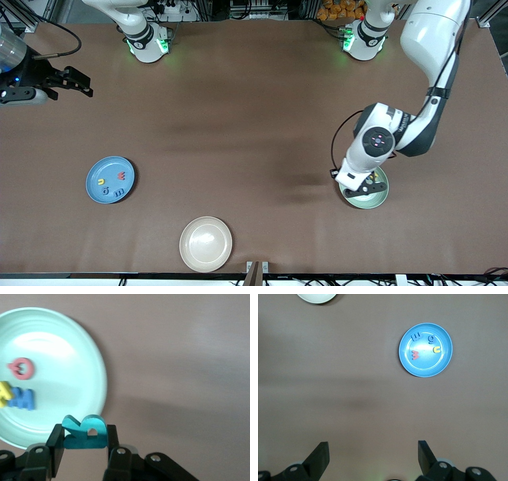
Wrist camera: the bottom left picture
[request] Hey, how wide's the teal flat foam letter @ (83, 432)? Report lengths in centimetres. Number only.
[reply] 2.8
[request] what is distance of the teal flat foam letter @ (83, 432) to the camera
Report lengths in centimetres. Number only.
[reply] 14.6
